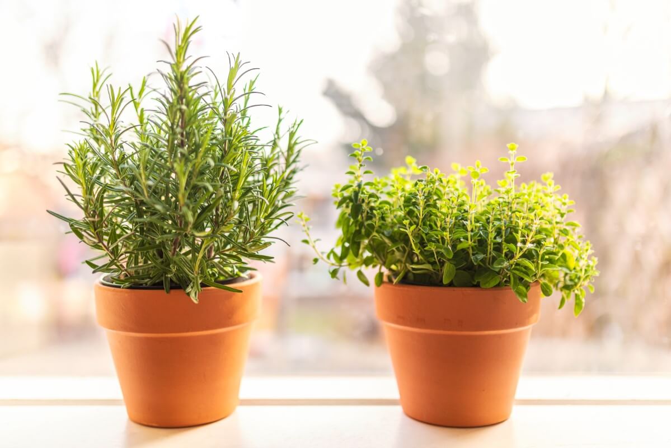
Question: Do you know how wide the potted herb plant at column 177, row 228 is?
Answer: 17.8 centimeters

Question: size check: the pot base at column 177, row 424 or the green foliage at column 459, row 230, which wins?
Answer: the green foliage

Question: Check the length of the pot rim at column 229, row 281.
Answer: 13.1 centimeters

